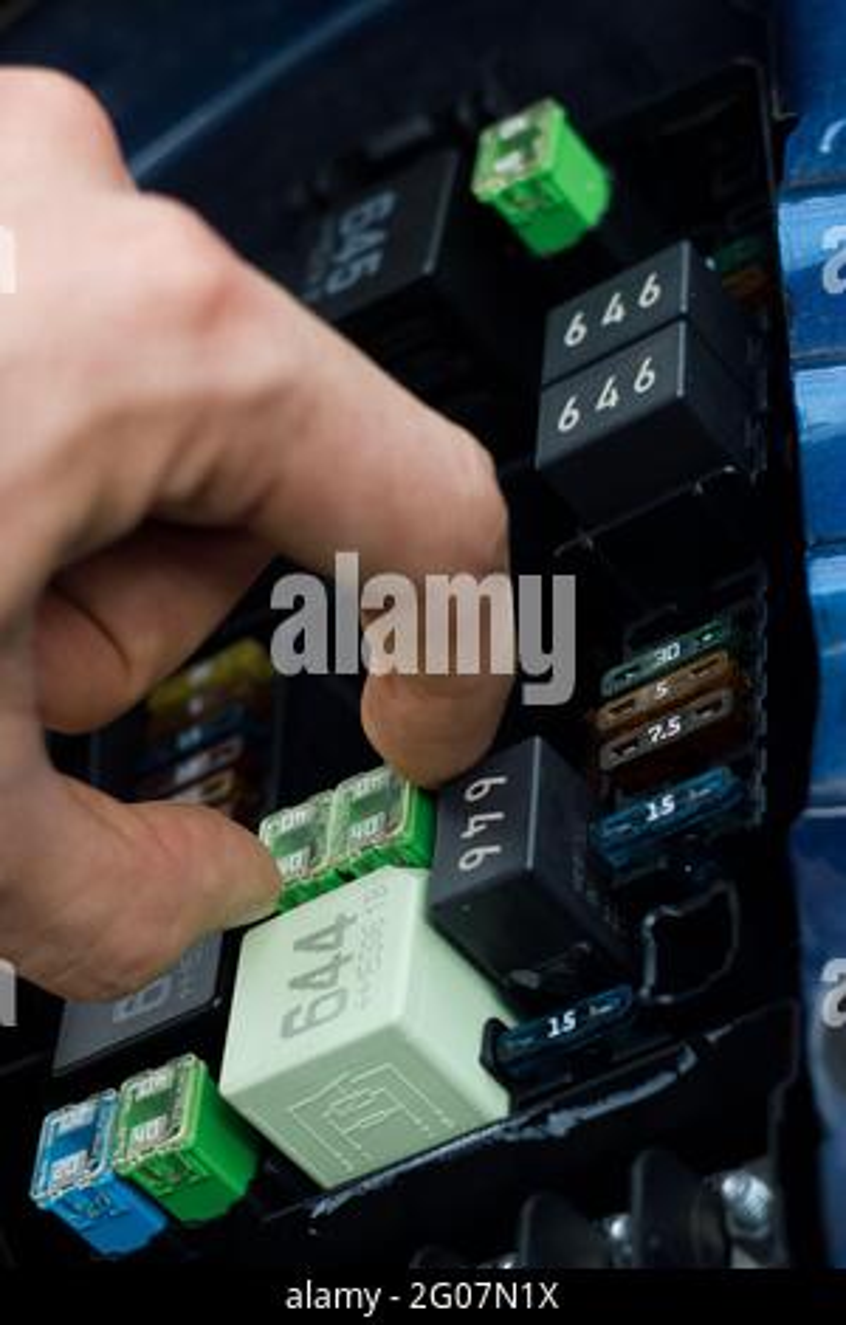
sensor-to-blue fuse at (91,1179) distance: 19.4 inches
